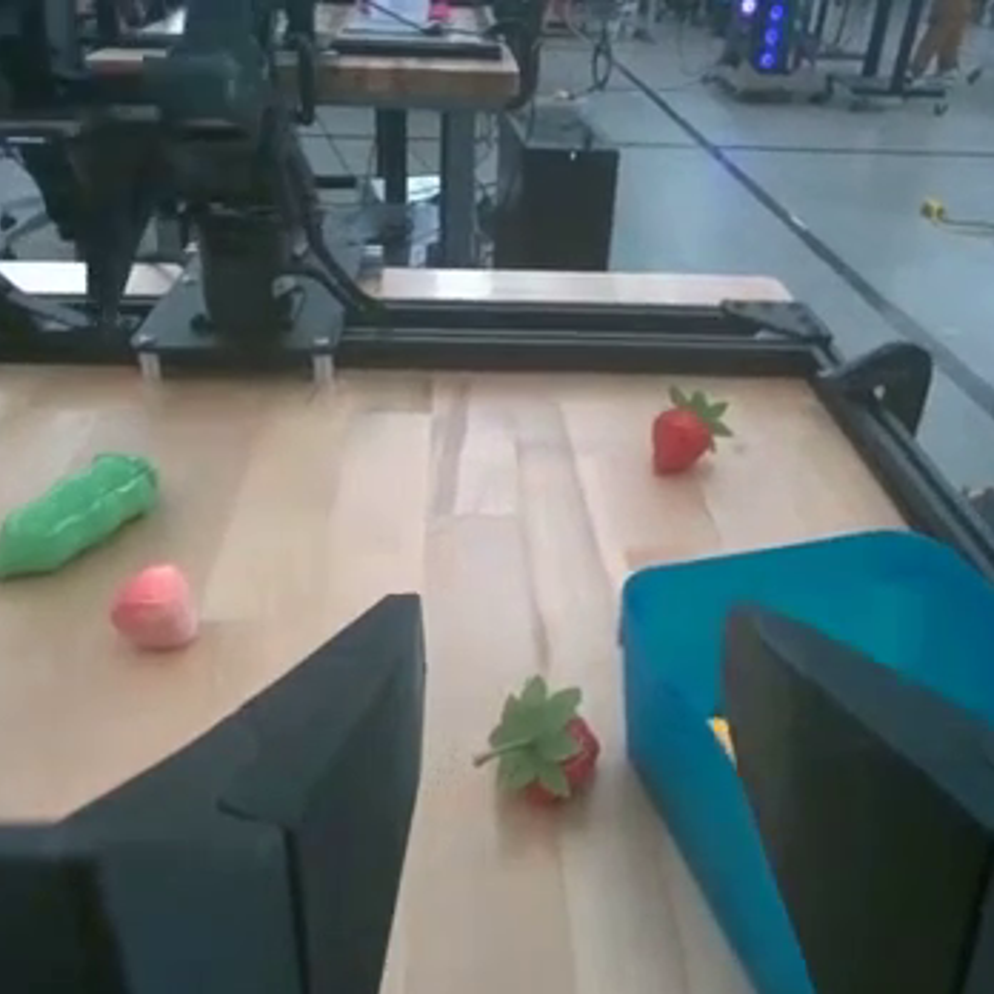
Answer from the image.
If the camera were centred on the green pepper at (x=101, y=498) and should pan to centre the strawberry at (x=546, y=746), which pan direction would be an error, right or left? Return JSON.

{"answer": "left"}

Suppose a fan blew on the green pepper at (x=101, y=498) from the side that faces away from the centre of the picture. Which way would it get pushed, right or left? Return JSON.

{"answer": "right"}

In a coordinate system for this image where y increases upward, would the green pepper at (x=101, y=498) get a lower y value than the strawberry at (x=546, y=746)? Return JSON.

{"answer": "no"}

If the image is revealed gradually from the bottom up, which of the strawberry at (x=546, y=746) or the green pepper at (x=101, y=498) appears first? Return JSON.

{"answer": "the strawberry"}

